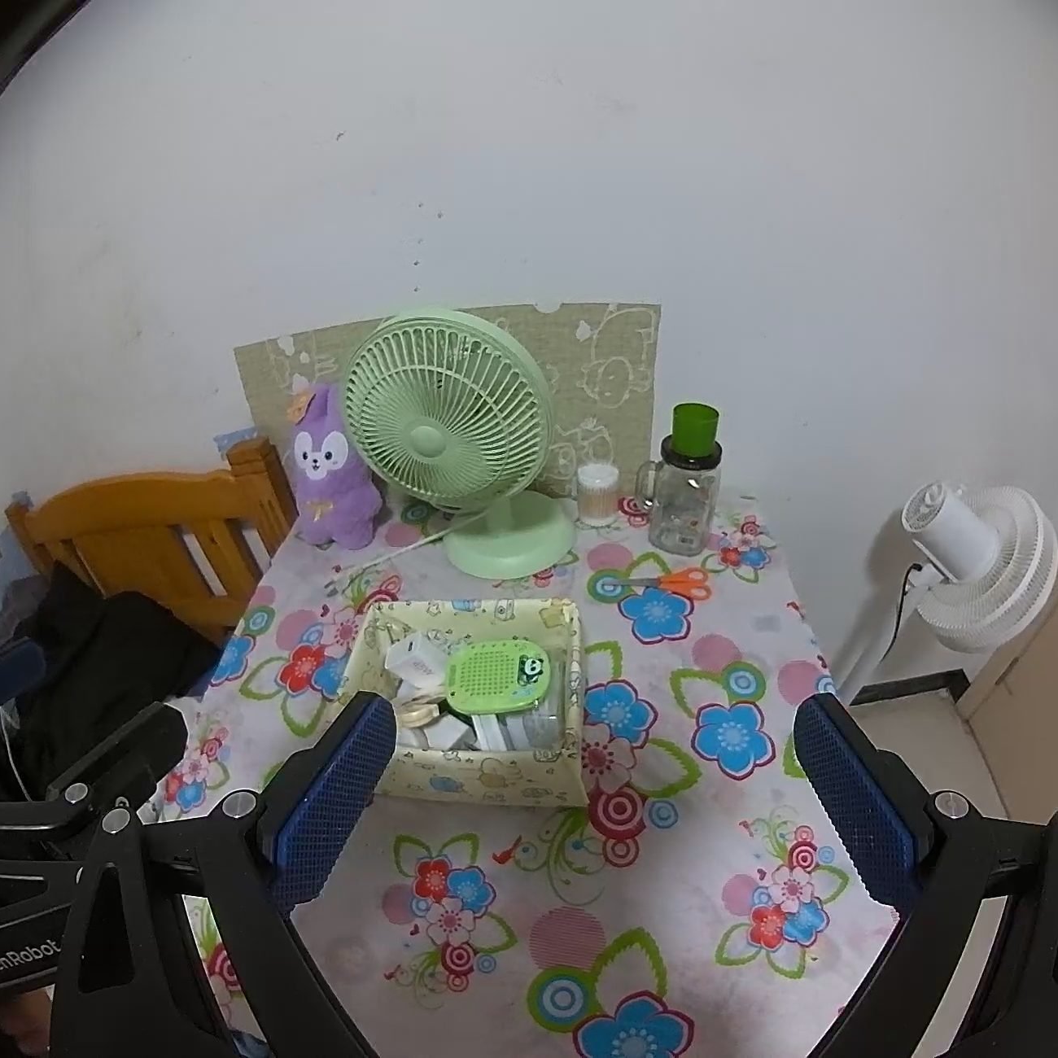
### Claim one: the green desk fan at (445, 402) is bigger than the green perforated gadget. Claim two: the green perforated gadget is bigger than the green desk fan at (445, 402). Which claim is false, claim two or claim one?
claim two

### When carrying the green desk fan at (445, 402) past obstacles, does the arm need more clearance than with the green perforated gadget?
yes

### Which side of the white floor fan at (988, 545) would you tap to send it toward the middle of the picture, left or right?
right

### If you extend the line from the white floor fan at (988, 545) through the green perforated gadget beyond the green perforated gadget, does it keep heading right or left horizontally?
left

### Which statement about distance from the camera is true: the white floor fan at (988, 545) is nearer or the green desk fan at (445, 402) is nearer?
the green desk fan is nearer

